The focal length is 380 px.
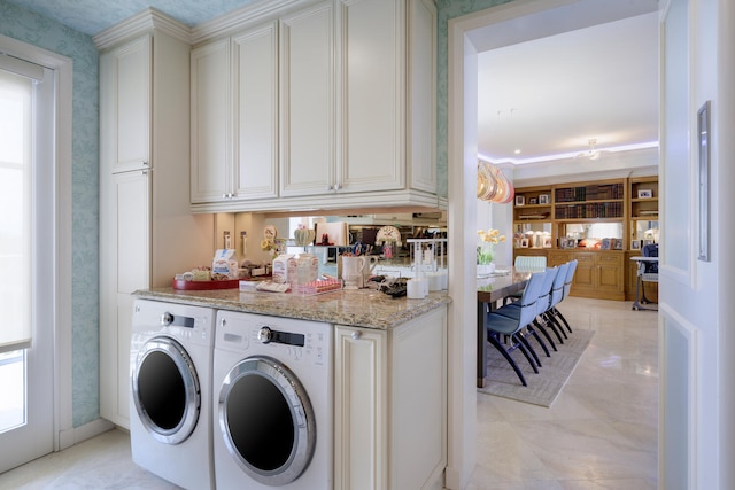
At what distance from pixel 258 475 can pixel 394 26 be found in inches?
81.8

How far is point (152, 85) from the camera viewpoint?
2.21 metres

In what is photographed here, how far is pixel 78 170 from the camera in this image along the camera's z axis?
2.37m

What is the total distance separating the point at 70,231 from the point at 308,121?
1657 mm

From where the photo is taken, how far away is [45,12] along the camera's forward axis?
2.16 metres

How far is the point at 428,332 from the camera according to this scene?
68.1 inches

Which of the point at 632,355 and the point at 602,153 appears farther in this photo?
the point at 602,153

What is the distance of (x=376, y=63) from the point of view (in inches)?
70.2

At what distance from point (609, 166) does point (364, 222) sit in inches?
259

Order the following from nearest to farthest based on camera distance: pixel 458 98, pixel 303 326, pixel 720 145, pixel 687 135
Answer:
1. pixel 720 145
2. pixel 687 135
3. pixel 303 326
4. pixel 458 98

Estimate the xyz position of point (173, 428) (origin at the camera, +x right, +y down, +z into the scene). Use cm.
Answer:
(-98, 93, 189)

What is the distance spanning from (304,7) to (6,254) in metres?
2.14

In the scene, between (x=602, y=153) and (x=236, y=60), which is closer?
(x=236, y=60)

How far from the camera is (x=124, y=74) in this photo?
2.33 meters

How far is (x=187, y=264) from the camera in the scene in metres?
2.43

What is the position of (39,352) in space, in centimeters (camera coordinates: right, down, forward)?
(-195, 64, 223)

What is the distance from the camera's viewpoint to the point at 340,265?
2.33 m

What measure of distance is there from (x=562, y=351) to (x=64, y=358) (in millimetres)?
4435

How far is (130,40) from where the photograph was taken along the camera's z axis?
230cm

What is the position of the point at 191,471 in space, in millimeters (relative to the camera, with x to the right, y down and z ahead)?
(-860, 1104, 1832)

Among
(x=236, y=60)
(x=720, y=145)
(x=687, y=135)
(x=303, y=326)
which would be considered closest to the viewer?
(x=720, y=145)

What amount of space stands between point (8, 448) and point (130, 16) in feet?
8.33

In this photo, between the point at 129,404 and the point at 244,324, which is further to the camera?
the point at 129,404
